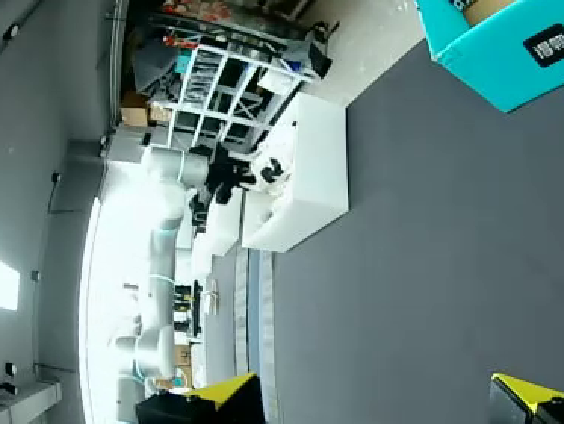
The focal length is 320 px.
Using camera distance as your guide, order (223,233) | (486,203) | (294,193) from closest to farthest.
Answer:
(486,203) → (294,193) → (223,233)

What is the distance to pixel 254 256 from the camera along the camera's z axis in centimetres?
139.7

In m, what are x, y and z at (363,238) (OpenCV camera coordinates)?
(0.166, 0.053, 0.630)

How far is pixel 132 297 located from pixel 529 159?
184.0cm

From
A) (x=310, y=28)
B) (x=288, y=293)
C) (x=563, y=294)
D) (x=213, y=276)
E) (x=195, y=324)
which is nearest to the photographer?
(x=563, y=294)

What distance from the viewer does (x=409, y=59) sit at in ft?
1.987

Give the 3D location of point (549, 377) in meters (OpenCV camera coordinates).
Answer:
(0.290, 0.182, 0.223)

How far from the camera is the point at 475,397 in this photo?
0.310 metres

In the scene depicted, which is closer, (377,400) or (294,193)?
(377,400)

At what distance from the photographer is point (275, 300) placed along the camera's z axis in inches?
40.73

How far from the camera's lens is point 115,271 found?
14.128 ft

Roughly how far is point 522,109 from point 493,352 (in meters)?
0.341

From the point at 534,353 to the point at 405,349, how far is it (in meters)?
0.231

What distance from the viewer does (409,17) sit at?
2035 mm

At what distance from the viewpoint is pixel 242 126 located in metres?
5.096

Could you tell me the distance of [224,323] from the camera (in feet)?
5.958

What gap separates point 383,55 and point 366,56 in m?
0.260

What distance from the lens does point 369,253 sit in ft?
1.976

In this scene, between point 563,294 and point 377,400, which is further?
point 377,400

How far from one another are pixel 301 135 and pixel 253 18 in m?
3.253

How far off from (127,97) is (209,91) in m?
1.573

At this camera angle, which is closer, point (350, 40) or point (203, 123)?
point (350, 40)

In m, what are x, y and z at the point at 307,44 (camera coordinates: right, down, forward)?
(0.158, -1.876, 3.230)
